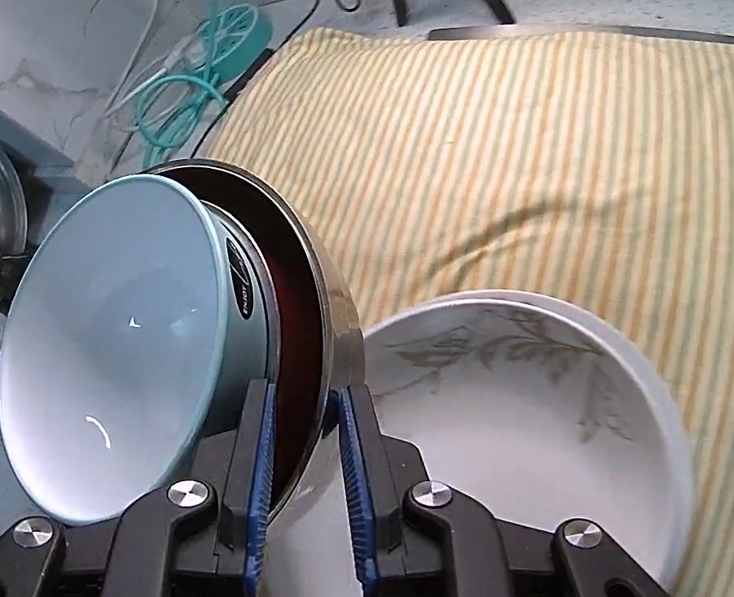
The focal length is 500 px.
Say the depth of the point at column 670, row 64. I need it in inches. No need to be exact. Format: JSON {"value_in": 10}
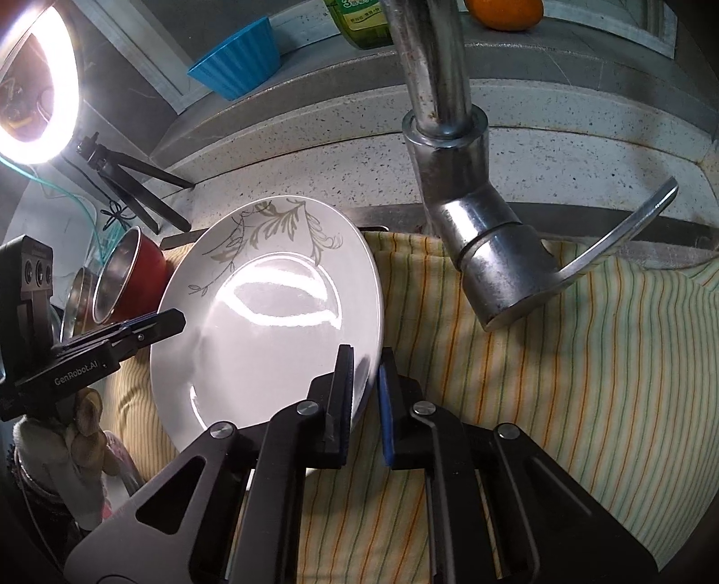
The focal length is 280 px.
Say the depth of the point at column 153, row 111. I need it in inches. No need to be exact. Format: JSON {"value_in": 12}
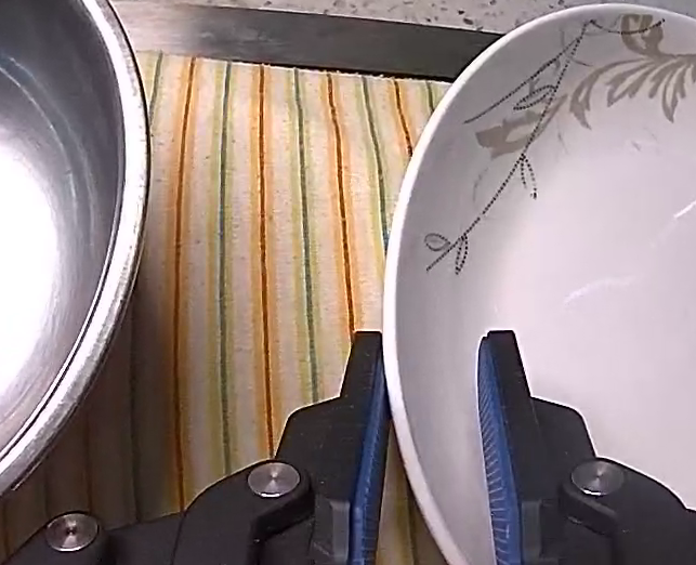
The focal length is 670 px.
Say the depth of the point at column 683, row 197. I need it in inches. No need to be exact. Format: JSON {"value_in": 7}
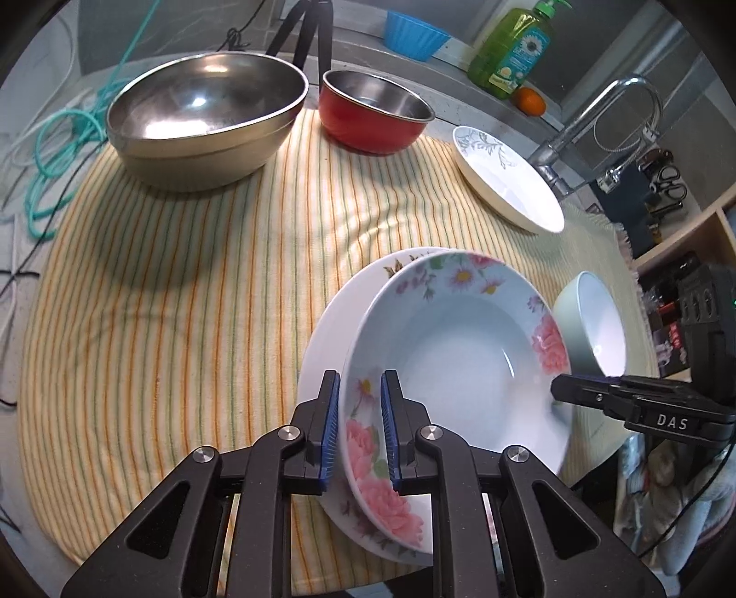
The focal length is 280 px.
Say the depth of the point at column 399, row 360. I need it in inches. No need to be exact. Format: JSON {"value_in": 6}
